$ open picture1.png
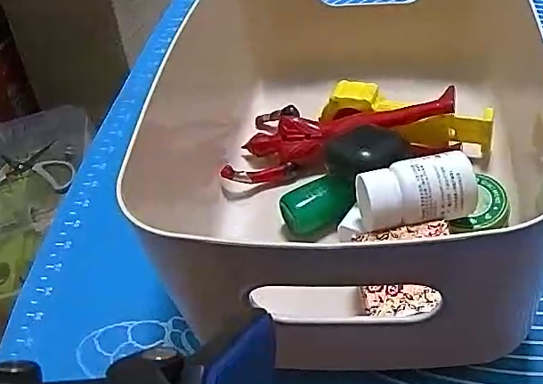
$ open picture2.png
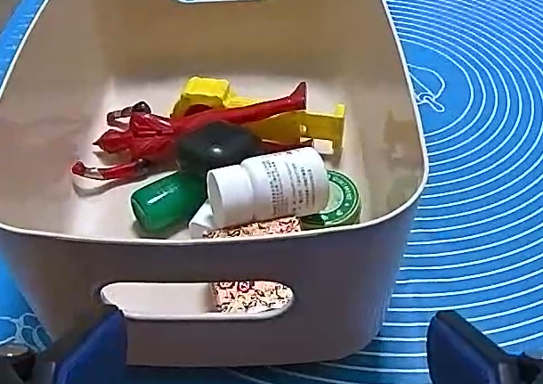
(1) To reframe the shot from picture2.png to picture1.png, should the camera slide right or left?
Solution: left
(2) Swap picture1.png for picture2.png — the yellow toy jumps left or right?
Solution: left
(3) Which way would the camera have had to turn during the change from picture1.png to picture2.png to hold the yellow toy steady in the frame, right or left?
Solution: left
